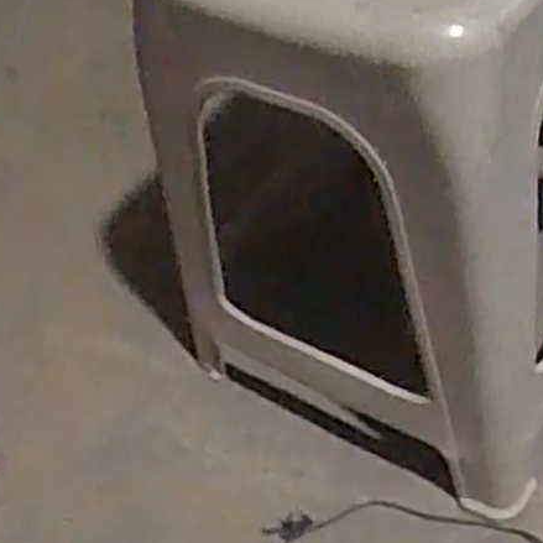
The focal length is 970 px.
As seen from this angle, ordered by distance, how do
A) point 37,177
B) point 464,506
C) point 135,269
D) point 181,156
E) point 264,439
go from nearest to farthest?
point 181,156, point 464,506, point 264,439, point 135,269, point 37,177

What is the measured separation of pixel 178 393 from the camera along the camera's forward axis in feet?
3.16

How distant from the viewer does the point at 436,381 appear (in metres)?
0.74

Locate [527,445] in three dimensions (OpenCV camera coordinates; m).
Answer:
(0.212, 0.145, 0.792)

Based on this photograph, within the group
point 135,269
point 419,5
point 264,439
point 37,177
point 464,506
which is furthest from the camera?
point 37,177

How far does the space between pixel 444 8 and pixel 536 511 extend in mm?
466

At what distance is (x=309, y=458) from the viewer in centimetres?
90.3

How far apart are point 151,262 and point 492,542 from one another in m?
0.47

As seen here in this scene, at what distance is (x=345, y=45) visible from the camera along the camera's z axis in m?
0.56

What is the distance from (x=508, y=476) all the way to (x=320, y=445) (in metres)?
0.19

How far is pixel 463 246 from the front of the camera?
67.7 cm

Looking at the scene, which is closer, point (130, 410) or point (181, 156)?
point (181, 156)

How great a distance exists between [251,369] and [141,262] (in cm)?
22.4

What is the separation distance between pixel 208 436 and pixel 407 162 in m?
0.41

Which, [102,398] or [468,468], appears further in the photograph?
[102,398]

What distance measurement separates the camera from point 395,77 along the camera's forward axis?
0.56 metres

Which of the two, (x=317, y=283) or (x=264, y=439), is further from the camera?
(x=264, y=439)

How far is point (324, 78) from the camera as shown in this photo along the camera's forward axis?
58.8cm

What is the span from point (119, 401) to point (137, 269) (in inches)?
6.64

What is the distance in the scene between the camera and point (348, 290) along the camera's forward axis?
0.78 m

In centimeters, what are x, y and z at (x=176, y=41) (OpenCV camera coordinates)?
(-6.3, -15.2, 65.2)

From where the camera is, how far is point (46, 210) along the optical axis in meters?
1.19

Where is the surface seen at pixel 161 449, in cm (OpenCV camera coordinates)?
(-10.3, 16.8, 93.0)
